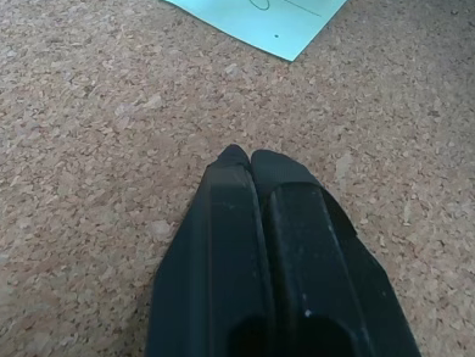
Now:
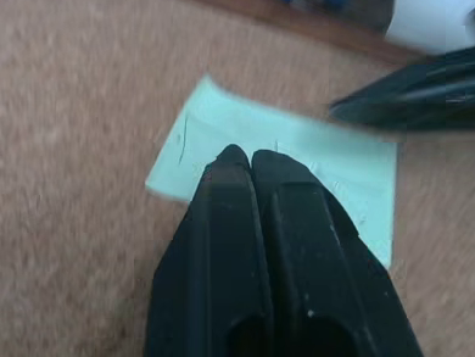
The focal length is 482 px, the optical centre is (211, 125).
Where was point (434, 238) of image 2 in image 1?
[400, 34]
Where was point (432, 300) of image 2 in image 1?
[383, 70]
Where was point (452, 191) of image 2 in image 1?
[431, 10]
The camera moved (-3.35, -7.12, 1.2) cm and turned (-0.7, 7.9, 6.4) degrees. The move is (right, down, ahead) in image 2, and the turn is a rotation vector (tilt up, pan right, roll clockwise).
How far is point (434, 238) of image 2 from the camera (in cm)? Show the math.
Same point in image 1: (400, 34)
Lens distortion: small
Without the rotation = (400, 34) rotated by (0.7, -7.9, -6.4) degrees = (316, 16)
Shift in y = 16 - 238 = -222 px
Pixels from centre = 16 - 125 = -109 px
Depth = (focal length × move down - pixels from centre × move ahead) / shift = (482 × (-7.12) - (-109) × 1.2) / (-222) = (-3431.84 - (-130.8)) / (-222) = -3301.04 / (-222) = 14.9 cm
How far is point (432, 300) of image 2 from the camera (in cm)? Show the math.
Same point in image 1: (383, 70)
Lens distortion: small
Without the rotation = (383, 70) rotated by (0.7, -7.9, -6.4) degrees = (304, 52)
Shift in y = 52 - 300 = -248 px
Pixels from centre = 52 - 125 = -73 px
Depth = (focal length × move down - pixels from centre × move ahead) / shift = (482 × (-7.12) - (-73) × 1.2) / (-248) = (-3431.84 - (-87.6)) / (-248) = -3344.24 / (-248) = 13.5 cm
